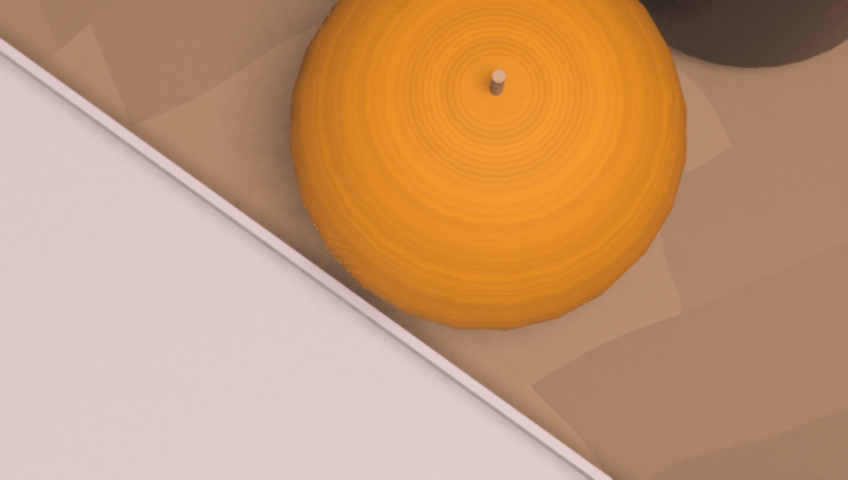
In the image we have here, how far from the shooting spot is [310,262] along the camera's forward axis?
357 millimetres

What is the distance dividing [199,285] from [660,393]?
110mm

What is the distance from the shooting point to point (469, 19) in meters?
0.305

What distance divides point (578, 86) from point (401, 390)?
0.317ft

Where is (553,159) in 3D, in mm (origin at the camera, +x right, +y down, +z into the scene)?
(25, -15, 302)

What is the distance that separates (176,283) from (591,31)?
0.121 metres

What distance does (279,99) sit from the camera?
1.248 ft

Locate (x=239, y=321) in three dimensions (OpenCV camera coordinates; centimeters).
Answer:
(-4.3, 1.9, 37.0)

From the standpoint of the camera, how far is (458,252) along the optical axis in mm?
308

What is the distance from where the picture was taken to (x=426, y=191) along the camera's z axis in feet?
0.997

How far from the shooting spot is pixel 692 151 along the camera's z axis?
379 mm

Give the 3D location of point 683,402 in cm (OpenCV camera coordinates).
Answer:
(6.0, 3.8, 37.0)

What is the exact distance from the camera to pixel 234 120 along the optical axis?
0.380m

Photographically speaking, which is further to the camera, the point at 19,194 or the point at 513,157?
the point at 19,194

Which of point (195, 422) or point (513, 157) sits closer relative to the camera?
point (513, 157)

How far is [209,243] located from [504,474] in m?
0.087

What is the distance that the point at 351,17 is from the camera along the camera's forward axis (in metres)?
0.318

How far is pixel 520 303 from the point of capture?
0.318m

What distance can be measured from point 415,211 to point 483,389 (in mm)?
64

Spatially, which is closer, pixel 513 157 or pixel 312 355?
pixel 513 157

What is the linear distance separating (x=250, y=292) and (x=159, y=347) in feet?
0.080
